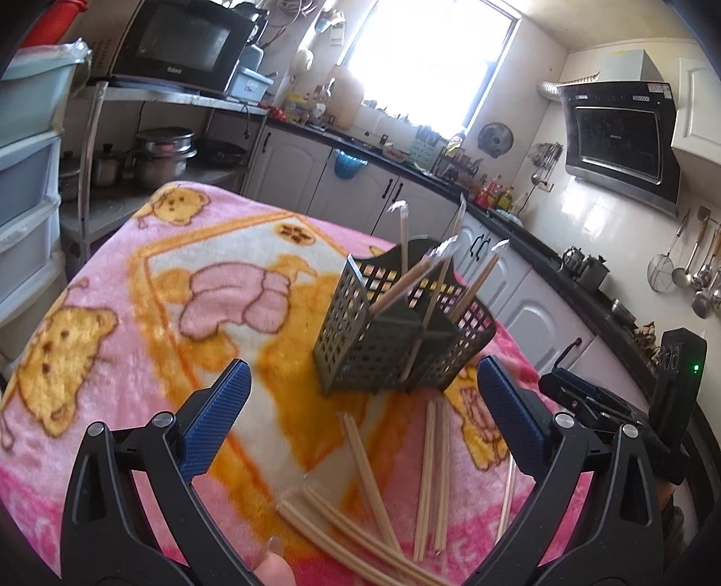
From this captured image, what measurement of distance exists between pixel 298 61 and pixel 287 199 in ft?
3.266

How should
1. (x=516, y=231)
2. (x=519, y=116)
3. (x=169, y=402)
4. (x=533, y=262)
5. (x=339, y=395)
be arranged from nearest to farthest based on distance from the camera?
(x=169, y=402)
(x=339, y=395)
(x=533, y=262)
(x=516, y=231)
(x=519, y=116)

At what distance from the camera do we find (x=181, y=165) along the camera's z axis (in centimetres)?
75.9

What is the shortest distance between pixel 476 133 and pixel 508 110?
38.7 centimetres

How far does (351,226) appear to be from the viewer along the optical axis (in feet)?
5.411

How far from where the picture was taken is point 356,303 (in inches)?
9.19

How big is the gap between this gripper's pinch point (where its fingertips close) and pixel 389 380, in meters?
0.178

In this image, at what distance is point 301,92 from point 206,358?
2.077m

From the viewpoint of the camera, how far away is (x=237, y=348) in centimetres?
26.4

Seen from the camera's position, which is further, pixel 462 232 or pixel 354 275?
pixel 462 232

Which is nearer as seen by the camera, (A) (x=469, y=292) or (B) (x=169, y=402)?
(B) (x=169, y=402)

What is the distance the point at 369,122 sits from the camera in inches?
72.10

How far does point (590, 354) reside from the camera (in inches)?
20.52

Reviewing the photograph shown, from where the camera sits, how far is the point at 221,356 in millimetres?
247

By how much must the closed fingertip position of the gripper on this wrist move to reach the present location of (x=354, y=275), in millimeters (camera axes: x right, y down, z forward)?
(-4, -46, 114)

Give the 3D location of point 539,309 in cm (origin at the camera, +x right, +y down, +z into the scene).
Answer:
(58.1, 7.3, 76.6)

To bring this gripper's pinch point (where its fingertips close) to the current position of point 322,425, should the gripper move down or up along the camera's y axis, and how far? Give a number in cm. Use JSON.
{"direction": "down", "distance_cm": 9.3}

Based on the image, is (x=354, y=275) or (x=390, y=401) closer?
(x=354, y=275)

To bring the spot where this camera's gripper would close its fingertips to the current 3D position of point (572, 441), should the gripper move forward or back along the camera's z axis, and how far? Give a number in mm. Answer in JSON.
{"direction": "back", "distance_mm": 78}

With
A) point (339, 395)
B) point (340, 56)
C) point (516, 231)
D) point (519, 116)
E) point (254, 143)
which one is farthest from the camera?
point (519, 116)

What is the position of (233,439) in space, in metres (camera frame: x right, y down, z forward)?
(-0.103, 0.124, 0.184)

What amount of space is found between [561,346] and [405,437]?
64.5cm

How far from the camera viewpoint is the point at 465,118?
183.4 centimetres

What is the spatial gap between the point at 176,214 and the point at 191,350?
323mm

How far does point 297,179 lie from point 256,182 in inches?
10.31

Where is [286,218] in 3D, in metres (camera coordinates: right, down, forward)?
(-0.166, -0.155, 0.601)

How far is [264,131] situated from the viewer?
134.9 cm
